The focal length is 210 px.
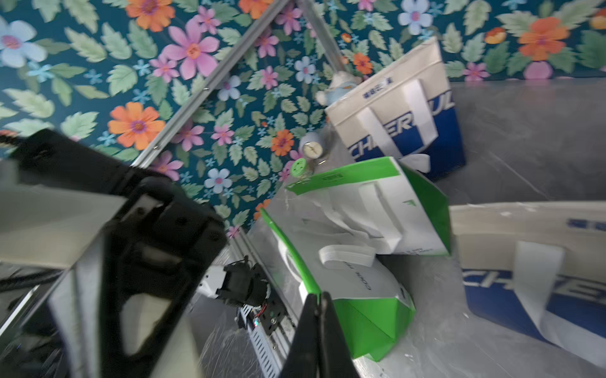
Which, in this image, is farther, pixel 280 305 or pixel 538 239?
pixel 280 305

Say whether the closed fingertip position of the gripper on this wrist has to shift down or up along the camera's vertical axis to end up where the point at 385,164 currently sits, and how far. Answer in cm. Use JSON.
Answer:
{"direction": "up", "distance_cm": 7.2}

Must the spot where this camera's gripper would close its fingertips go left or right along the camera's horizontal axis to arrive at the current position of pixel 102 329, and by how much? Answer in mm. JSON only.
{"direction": "left", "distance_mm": 91}

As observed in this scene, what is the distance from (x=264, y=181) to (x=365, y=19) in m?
0.619

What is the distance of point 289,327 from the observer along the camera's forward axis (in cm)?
51.0

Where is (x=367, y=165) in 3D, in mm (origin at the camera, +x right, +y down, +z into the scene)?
(69, -22, 271)

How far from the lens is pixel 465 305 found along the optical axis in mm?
348

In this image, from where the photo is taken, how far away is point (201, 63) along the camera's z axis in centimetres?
63.4

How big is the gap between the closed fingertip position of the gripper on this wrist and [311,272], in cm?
15.6

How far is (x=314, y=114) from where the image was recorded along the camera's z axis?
2.934ft

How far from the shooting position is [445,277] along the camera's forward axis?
38.3 centimetres

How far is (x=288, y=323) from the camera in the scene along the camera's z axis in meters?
0.518

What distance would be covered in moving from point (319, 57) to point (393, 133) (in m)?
0.585

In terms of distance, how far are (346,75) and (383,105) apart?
19.07 inches

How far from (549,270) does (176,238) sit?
0.946 ft

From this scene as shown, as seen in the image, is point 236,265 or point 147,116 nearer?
point 236,265

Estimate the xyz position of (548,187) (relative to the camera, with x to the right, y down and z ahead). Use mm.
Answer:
(403, 6, 363)

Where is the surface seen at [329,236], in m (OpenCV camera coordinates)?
(0.030, 0.083, 0.365)

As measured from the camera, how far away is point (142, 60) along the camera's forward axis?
0.565 meters

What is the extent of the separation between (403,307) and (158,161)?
0.748 m

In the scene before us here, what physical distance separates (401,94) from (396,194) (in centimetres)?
16.2

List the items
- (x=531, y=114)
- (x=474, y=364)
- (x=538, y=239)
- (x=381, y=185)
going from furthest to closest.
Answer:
(x=531, y=114)
(x=474, y=364)
(x=381, y=185)
(x=538, y=239)

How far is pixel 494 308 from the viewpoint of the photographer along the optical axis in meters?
0.253

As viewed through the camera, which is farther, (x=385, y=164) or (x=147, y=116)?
(x=147, y=116)

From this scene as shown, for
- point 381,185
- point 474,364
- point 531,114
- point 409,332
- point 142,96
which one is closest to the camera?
point 381,185

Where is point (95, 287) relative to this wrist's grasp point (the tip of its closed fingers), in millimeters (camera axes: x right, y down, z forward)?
(-104, -5, 6)

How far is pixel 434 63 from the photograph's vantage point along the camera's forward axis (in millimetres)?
323
